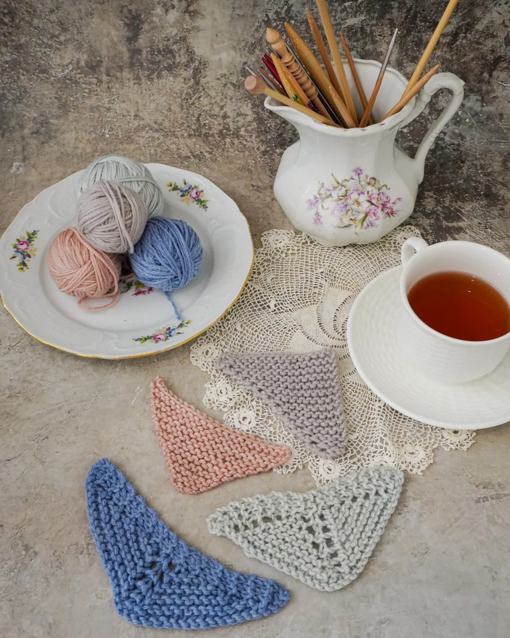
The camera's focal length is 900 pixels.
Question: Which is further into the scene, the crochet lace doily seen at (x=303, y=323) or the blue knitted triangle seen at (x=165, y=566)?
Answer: The crochet lace doily.

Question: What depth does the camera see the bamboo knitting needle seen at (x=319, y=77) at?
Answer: 75.9cm.

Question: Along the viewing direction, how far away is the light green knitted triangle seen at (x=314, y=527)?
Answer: 69.8cm.

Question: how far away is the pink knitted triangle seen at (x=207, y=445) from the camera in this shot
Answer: 73.6cm.

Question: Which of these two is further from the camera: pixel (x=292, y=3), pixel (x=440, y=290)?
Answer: Pixel (x=292, y=3).

